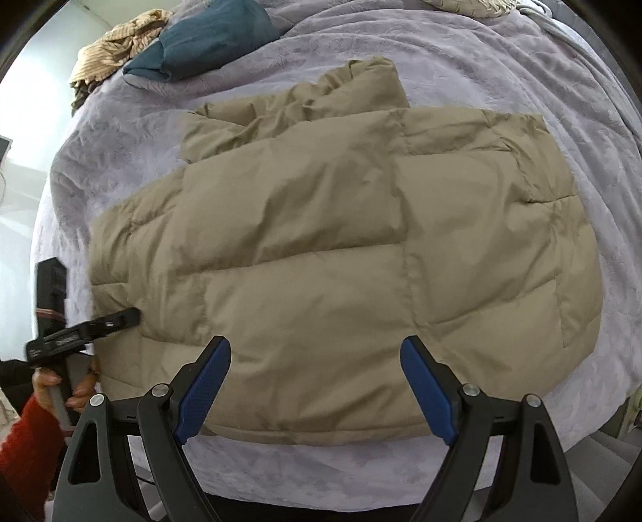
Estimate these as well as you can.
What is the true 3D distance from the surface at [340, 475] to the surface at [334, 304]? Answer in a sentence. The vector from the surface at [340, 475] to the surface at [334, 304] has a length of 17.8 cm.
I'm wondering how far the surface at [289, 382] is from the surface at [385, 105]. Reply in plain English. Straight-line distance, the surface at [385, 105] to the surface at [289, 382]: 23.6 cm.
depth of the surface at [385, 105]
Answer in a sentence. The surface at [385, 105] has a depth from the camera of 17.9 cm.
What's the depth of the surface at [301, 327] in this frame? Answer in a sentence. The camera is separated from the surface at [301, 327] by 14.8 cm.
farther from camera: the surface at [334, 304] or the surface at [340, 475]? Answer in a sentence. Given the surface at [334, 304] and the surface at [340, 475], the farther one from the lens is the surface at [340, 475].
